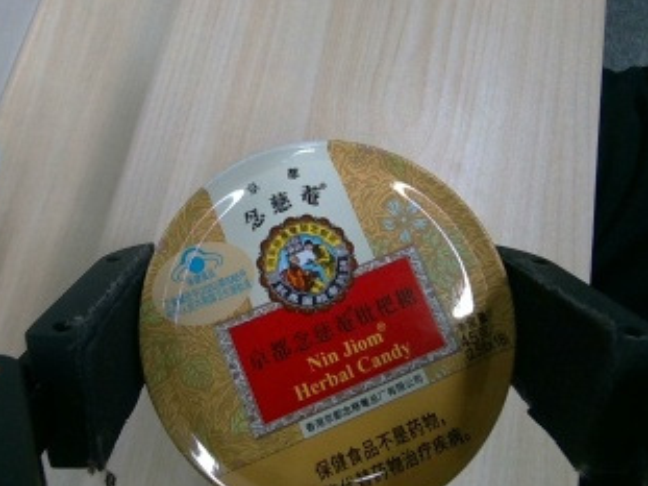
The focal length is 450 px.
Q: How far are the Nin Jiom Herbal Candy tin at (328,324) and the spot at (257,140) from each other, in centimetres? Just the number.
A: 9.3
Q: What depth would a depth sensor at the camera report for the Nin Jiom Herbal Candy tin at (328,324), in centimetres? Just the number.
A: 7.9
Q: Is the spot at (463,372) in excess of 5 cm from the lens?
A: yes
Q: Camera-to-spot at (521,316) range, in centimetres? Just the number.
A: 8.9
